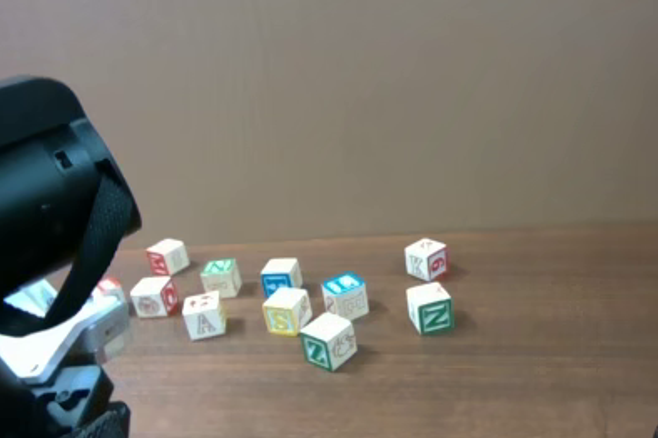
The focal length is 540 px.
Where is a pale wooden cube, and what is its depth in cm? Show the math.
Location: (288, 311)
Edge pixels: (264, 311), (311, 311)
Size in the image = 311 - 264 = 47 px
Actual size: about 4.1 cm
Distance from the camera = focal length * actual size / size in the image = 540 * 4.1 / 47 = 47.1 cm
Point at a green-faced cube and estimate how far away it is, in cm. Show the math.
Location: (344, 286)
Edge pixels: (324, 301), (366, 292)
Size in the image = sqrt((366 - 324)^2 + (301 - 292)^2) = 43 px
Actual size: about 3.8 cm
Distance from the camera = focal length * actual size / size in the image = 540 * 3.8 / 43 = 47.7 cm
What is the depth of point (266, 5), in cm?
55.8
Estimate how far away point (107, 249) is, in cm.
19.8
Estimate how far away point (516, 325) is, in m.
0.446
